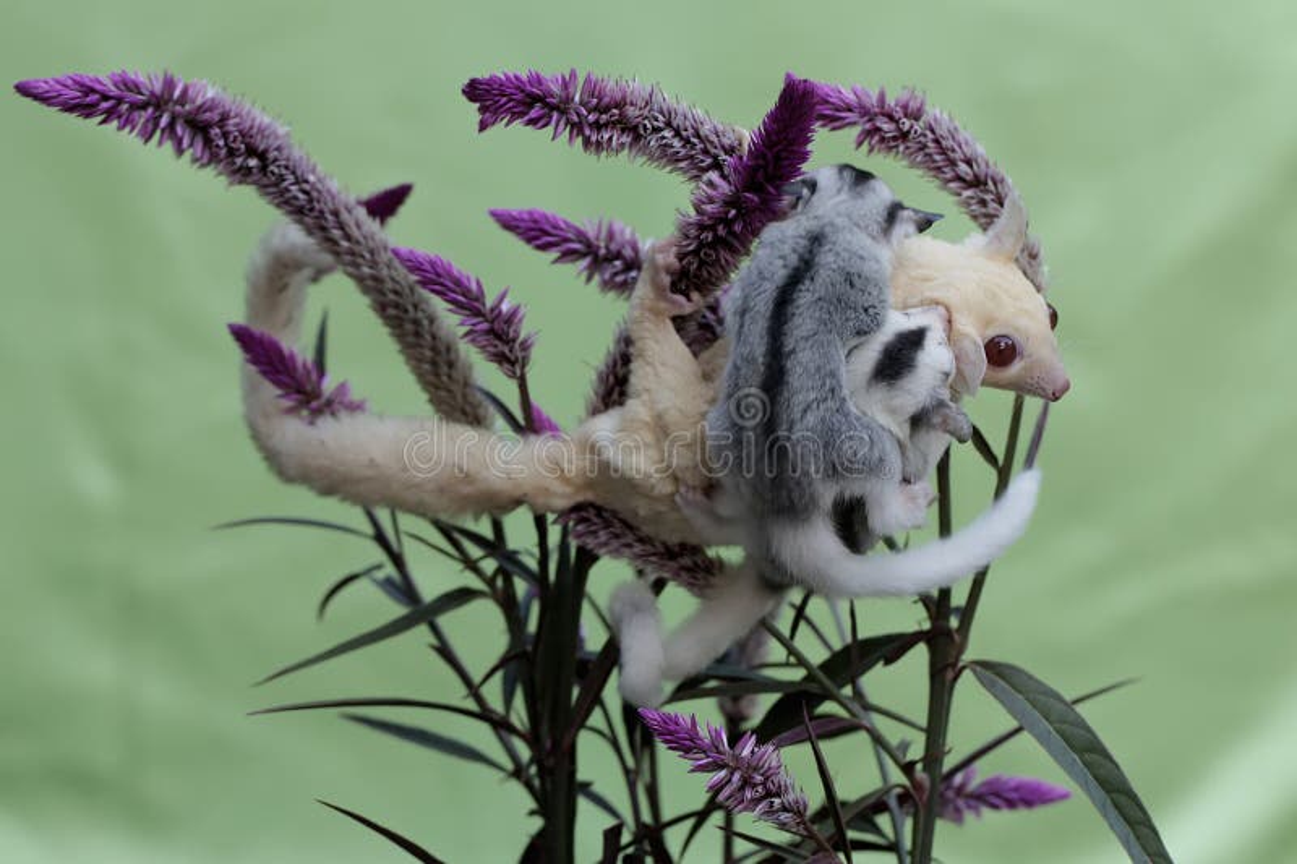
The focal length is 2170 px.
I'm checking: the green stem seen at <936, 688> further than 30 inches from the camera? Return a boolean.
False

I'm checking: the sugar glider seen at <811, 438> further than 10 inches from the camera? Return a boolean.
True

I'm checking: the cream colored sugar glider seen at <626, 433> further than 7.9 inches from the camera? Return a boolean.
True

